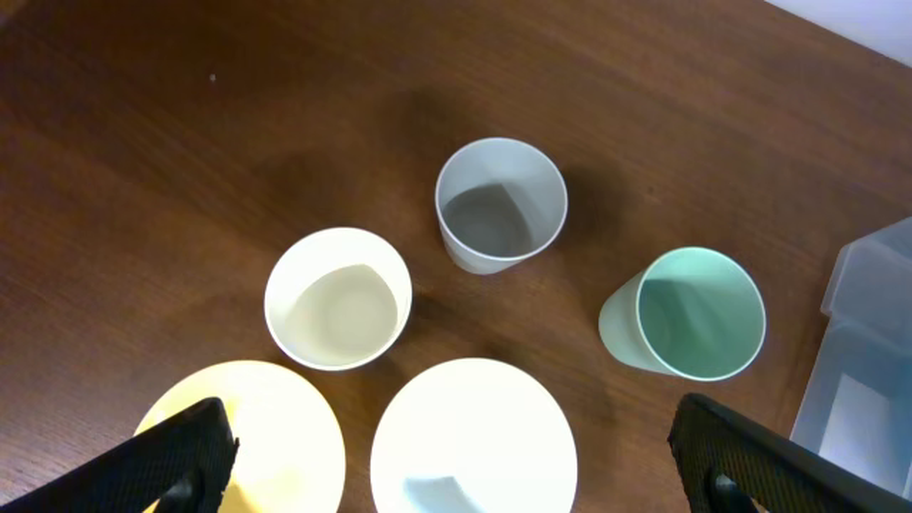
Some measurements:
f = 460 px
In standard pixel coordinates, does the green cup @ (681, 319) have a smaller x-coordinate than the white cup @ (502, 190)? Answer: no
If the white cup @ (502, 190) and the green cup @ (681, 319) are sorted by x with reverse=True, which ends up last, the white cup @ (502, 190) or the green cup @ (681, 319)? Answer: the white cup
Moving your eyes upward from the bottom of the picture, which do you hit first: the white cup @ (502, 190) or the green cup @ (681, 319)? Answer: the green cup
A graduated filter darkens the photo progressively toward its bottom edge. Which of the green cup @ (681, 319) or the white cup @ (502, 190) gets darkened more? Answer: the green cup
